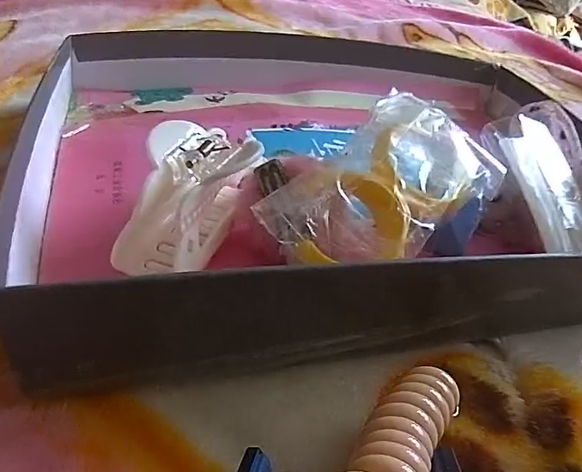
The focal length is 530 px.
(1) What's the depth to the spot at (94,222)?
Solution: 0.194 m.
(2) What's the distance to the spot at (100,62) from the camera position?
Solution: 0.290 m.
(3) How far does the spot at (44,398) lie from the point of view of this shot?
Solution: 0.129 m.
(4) What's the z-distance of the spot at (419,288) from the camera?
Solution: 0.143 m.
